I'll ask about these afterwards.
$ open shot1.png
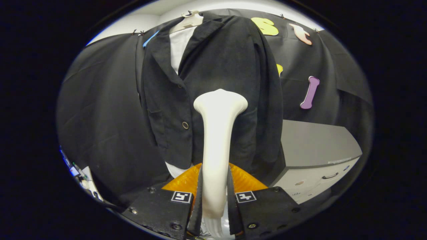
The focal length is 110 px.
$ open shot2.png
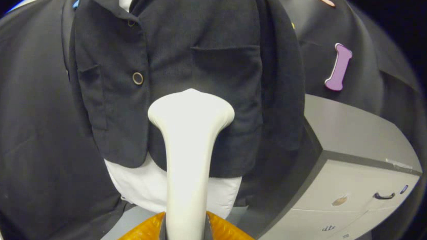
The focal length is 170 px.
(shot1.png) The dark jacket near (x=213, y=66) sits 0.218 m from the camera.
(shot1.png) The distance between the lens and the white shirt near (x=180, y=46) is 0.219 m.
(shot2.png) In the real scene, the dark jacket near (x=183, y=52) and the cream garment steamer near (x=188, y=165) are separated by 0.181 m, point to point.
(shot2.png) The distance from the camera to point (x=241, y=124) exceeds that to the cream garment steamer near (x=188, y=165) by 0.114 m.
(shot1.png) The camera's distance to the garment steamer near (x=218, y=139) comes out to 0.128 m.
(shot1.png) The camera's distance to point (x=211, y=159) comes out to 0.118 m.
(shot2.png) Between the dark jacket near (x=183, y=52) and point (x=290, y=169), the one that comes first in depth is the dark jacket near (x=183, y=52).
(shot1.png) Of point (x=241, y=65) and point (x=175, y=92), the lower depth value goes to point (x=241, y=65).
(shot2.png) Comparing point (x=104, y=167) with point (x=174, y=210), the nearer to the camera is point (x=174, y=210).
